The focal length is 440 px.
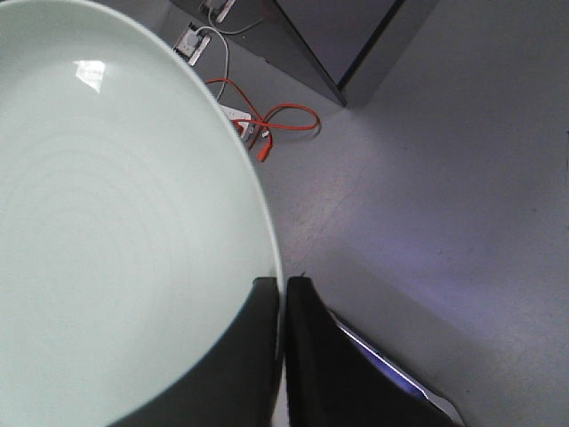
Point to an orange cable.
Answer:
[276, 120]

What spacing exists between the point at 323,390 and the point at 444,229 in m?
1.019

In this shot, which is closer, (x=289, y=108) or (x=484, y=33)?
(x=484, y=33)

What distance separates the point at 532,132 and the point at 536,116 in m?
0.043

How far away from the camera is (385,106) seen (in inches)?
46.81

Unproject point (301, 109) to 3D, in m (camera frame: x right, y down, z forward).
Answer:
(0.055, -0.272, 1.347)

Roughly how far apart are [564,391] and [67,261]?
101.7 centimetres

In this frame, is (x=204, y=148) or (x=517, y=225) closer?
(x=204, y=148)

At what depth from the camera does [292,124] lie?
1306 millimetres

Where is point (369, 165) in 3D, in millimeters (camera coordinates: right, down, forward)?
(228, -89, 1170)

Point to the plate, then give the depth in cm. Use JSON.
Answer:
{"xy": [116, 223], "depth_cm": 15.2}

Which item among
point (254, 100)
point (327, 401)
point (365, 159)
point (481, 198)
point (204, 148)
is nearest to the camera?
point (327, 401)

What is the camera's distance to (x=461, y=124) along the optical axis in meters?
1.049

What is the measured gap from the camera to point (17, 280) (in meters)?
0.164

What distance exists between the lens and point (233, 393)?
0.216ft

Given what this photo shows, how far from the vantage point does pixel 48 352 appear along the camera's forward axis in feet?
0.527

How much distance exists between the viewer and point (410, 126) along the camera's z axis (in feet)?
3.692

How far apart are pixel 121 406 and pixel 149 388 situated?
0.013 metres

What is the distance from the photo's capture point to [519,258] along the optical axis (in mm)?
989
